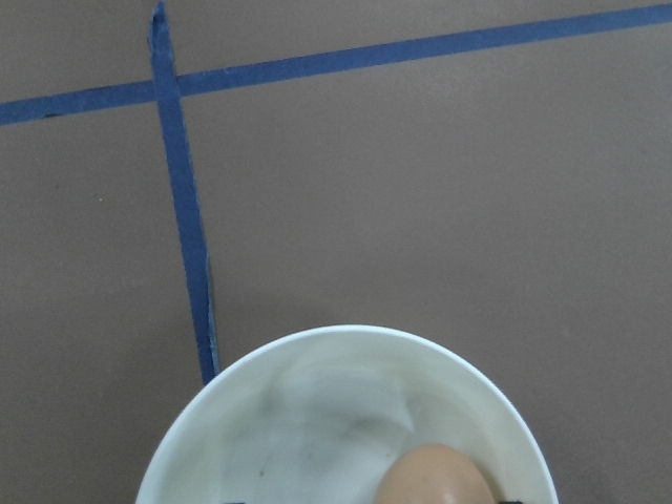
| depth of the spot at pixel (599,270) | 207 millimetres |
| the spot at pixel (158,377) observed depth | 184 millimetres |
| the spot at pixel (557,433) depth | 193 millimetres |
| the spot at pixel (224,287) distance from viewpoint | 193 millimetres |
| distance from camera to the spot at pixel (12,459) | 175 millimetres |
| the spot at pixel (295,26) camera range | 218 millimetres |
